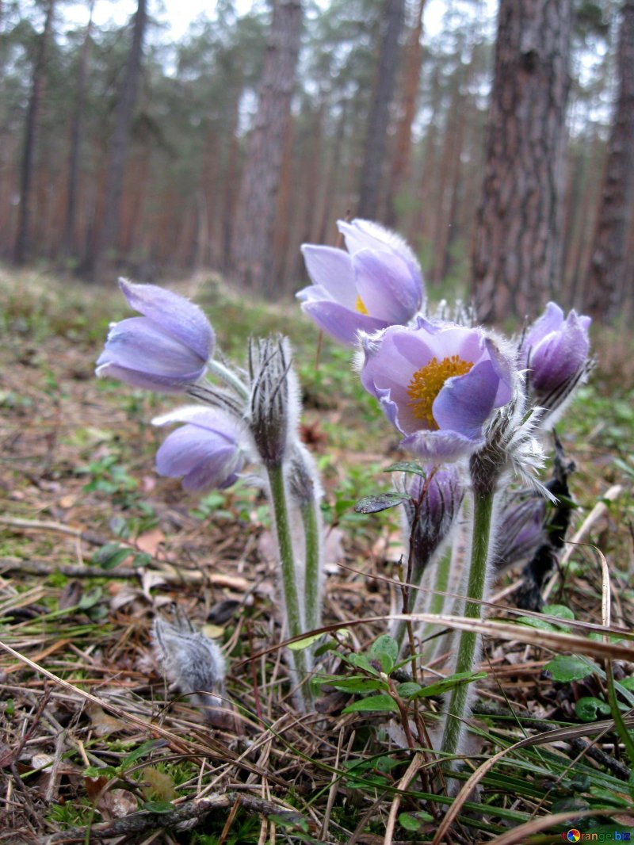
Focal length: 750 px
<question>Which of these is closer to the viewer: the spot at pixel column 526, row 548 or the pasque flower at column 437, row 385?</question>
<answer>the pasque flower at column 437, row 385</answer>
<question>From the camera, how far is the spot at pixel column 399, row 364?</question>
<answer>25.7 cm</answer>
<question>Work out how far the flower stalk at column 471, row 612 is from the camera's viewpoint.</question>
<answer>24.7 cm</answer>
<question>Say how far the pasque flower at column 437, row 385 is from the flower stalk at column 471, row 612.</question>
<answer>7.6 cm</answer>
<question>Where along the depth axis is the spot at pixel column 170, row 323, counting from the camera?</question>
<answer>29.7 cm</answer>
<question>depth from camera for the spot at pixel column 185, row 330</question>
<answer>29.8 cm</answer>
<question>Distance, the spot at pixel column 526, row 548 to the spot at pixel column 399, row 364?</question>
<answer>11.4 cm</answer>
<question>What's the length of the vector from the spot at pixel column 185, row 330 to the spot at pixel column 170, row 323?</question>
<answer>0.6 cm</answer>
